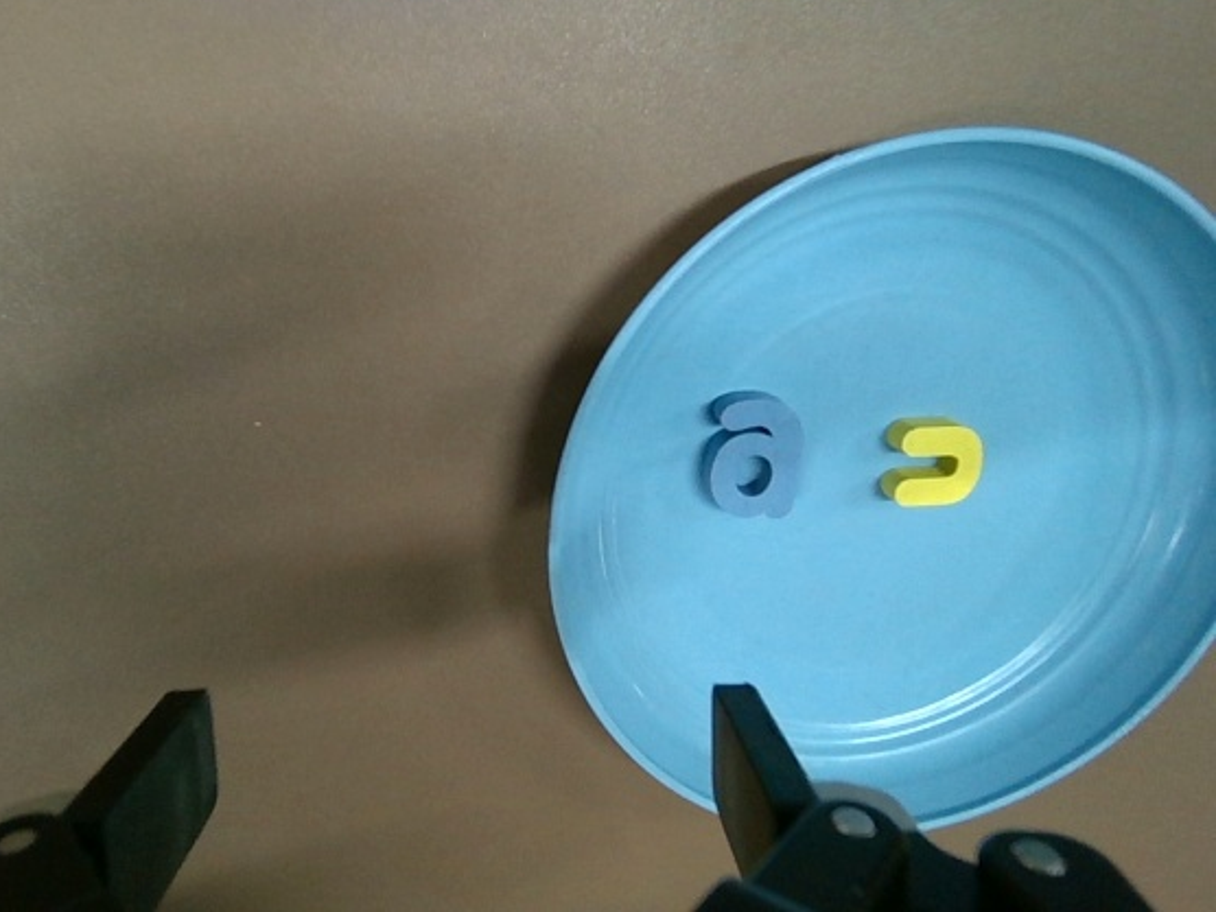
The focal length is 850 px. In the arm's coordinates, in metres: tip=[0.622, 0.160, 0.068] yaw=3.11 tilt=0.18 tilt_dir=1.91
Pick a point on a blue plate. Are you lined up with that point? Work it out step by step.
Blue plate: pixel (1009, 283)
Where the gripper would land: (461, 535)
Offset right in the image ≈ 0.145 m
Offset up in the image ≈ 0.067 m
Image right, in the arm's axes = (cos(yaw), sin(yaw)) = (cos(3.11), sin(3.11)) = (-1.000, 0.032)
Image up, in the arm's axes = (-sin(yaw), cos(yaw)) = (-0.032, -1.000)
Move = offset right * image right + offset up * image up = 0.145 * (-1.000, 0.032) + 0.067 * (-0.032, -1.000) = (-0.147, -0.062) m
Goal = tip + move = (0.622, 0.160) + (-0.147, -0.062) = (0.475, 0.098) m
Distance to move = sqrt((-0.147)^2 + (-0.062)^2) = 0.160 m
Lined up (within 0.02 m)? 0.160 >= 0.02, so no
